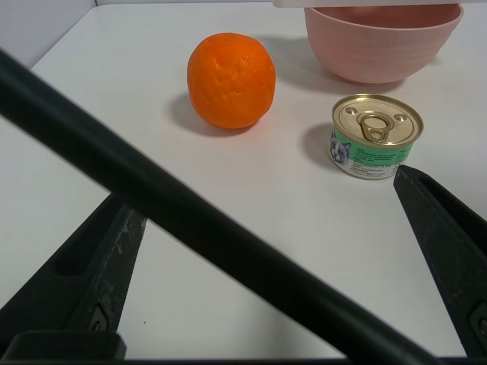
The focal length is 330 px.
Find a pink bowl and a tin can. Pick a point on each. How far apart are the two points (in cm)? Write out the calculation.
Pink bowl: pixel (373, 42), depth ≈ 27.7 cm
Tin can: pixel (378, 128), depth ≈ 23.7 cm
Difference across the image ≈ 8.2 cm
Depth difference = 27.7 − 23.7 = 4.0 cm
Straight-line distance = √(difference across the image² + depth difference²) = √(8.2² + 4.0²) = 9.1 cm
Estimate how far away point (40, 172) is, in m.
0.257
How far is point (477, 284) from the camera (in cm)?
7.9
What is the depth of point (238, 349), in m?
0.163
